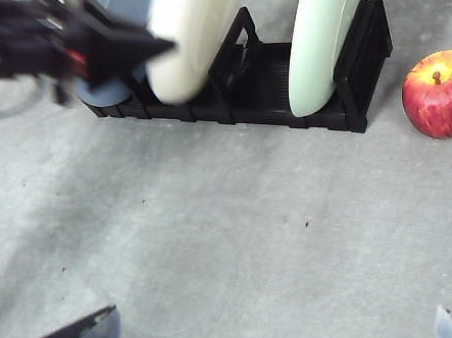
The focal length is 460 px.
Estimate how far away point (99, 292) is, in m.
0.508
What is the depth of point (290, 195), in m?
0.479
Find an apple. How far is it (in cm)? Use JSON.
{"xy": [445, 83], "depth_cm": 40.0}
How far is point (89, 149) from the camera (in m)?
0.634
